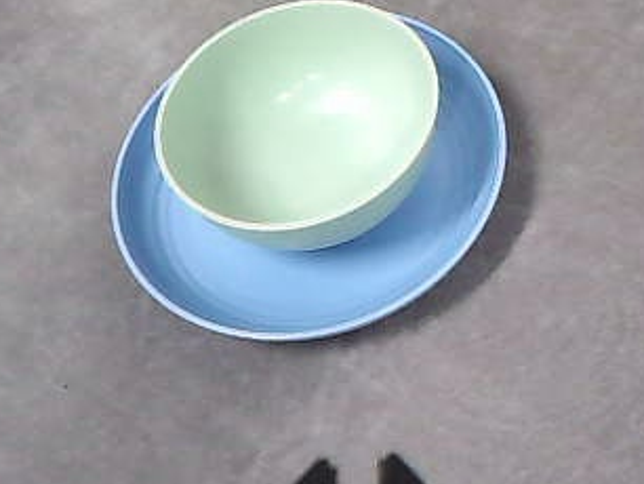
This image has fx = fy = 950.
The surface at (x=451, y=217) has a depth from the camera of 18 in.
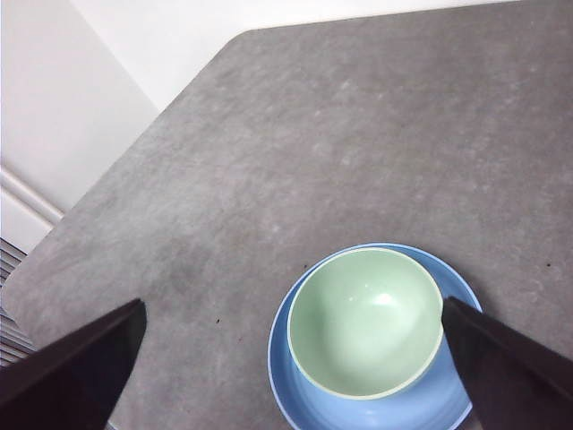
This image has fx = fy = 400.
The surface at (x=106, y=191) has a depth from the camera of 31 in.
